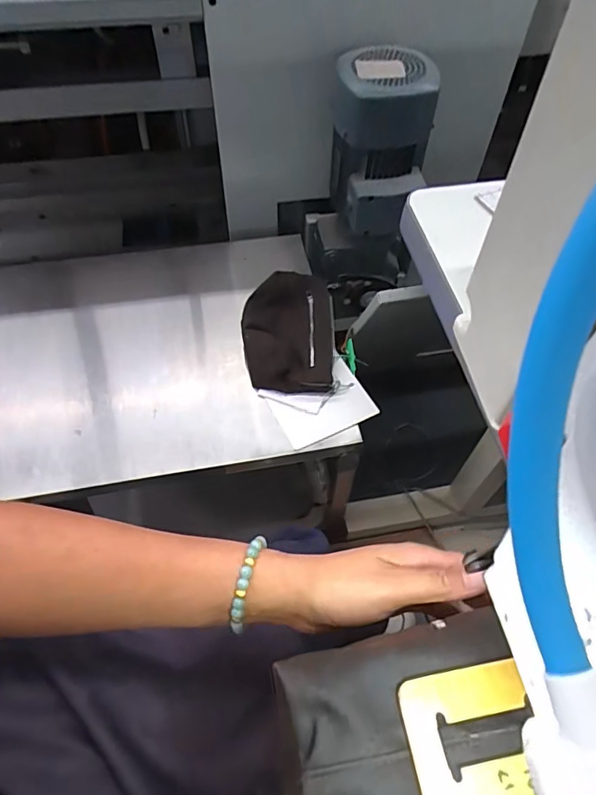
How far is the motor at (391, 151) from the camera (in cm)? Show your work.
Endpoints: (388, 44), (380, 236)
Physical size ≈ 30.9 cm
Size in pixels = √((388 - 380)² + (236 - 44)²) = 192 px
Focal length ≈ 500 px
Depth = focal length · physical size / size in pixels = 500 · 30.9 / 192 = 80.5 cm
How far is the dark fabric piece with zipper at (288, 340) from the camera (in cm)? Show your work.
Endpoints: (288, 271), (288, 395)
Physical size ≈ 19.4 cm
Size in pixels = 395 - 271 = 124 px
Depth = focal length · physical size / size in pixels = 500 · 19.4 / 124 = 78.2 cm
